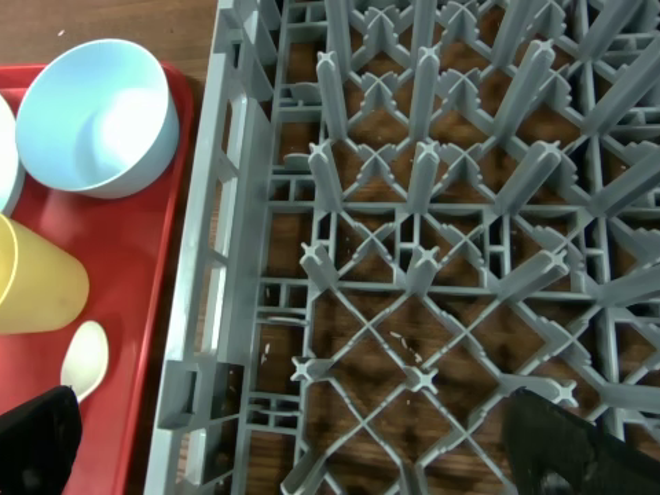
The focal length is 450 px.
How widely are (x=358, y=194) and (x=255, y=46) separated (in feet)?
0.380

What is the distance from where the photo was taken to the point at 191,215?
8.27 inches

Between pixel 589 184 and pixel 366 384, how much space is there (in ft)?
0.595

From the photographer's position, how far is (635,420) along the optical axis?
24.1 cm

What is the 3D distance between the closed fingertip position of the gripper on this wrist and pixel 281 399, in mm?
185

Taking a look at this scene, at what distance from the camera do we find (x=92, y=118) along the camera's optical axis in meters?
0.344

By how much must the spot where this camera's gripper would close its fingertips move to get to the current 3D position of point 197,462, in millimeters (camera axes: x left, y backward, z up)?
(58, -123, -73)

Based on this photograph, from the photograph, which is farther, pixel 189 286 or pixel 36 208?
pixel 36 208

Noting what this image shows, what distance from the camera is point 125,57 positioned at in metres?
0.317

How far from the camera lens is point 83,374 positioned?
297 millimetres

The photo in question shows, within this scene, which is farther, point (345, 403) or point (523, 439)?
point (345, 403)

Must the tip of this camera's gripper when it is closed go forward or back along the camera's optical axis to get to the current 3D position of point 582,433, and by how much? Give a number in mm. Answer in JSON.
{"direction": "back", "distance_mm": 19}

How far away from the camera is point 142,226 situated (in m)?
0.322

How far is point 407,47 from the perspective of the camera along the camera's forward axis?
328 millimetres

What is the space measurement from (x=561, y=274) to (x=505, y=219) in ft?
0.271

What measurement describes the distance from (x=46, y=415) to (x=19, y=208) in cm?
33.6

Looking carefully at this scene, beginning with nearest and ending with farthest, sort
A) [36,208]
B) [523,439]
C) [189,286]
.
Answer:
[523,439] → [189,286] → [36,208]

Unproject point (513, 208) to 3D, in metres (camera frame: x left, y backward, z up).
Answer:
(-0.106, -0.270, 0.023)

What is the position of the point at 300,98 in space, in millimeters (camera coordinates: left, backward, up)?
(22, -319, 107)

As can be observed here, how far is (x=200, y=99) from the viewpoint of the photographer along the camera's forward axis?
1.137ft

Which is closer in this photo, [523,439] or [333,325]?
[523,439]

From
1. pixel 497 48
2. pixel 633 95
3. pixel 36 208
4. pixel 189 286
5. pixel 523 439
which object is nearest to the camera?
pixel 523 439

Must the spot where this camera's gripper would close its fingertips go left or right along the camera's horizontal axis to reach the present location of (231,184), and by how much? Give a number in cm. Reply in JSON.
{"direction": "left", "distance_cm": 4.8}

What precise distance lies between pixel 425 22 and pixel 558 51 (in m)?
0.105

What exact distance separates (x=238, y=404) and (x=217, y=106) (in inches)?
6.81

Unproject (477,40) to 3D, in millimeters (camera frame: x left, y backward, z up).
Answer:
(-100, -313, 142)

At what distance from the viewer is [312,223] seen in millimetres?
292
